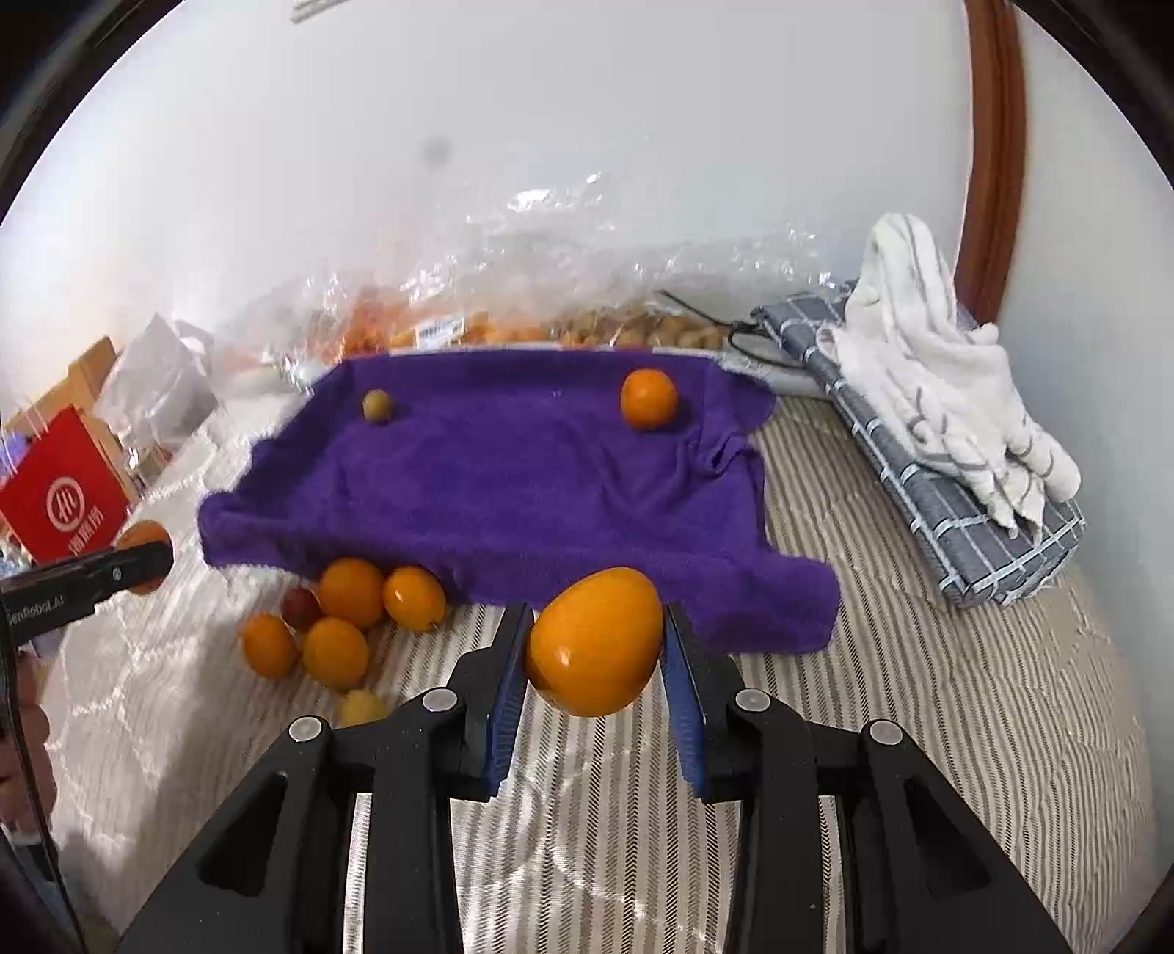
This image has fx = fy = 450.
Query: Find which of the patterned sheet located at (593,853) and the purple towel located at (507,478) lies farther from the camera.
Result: The purple towel
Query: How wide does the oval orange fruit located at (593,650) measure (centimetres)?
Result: ~3.0 cm
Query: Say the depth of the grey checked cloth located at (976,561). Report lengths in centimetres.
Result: ~19.3 cm
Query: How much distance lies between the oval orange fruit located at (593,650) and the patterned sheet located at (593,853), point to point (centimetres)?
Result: ~11.1 cm
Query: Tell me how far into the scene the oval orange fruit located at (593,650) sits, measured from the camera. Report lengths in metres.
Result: ~0.097 m
